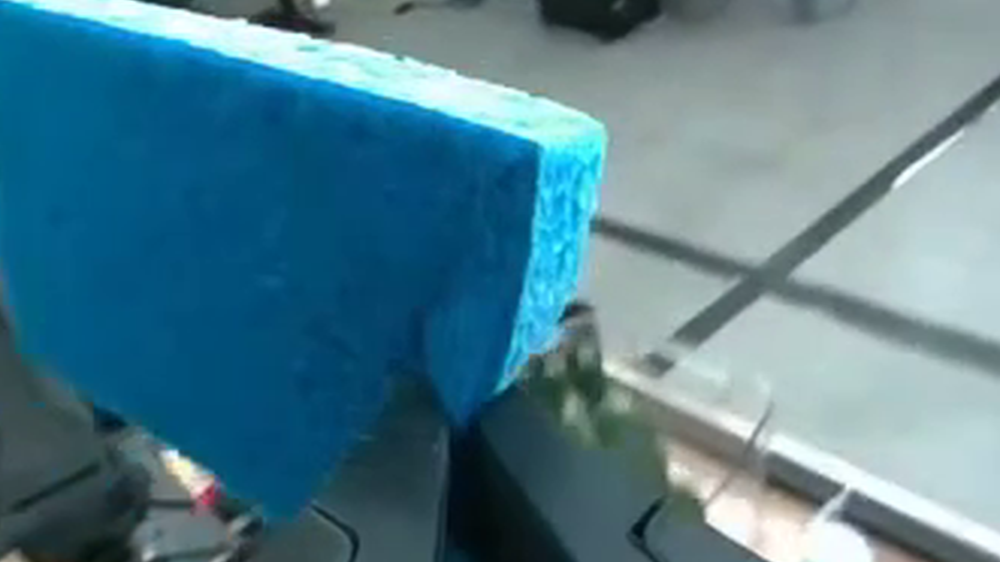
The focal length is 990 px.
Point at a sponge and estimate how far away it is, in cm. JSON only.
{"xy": [279, 270], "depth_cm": 11.2}
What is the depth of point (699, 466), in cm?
67.8
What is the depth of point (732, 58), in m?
3.180
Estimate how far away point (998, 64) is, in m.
2.671
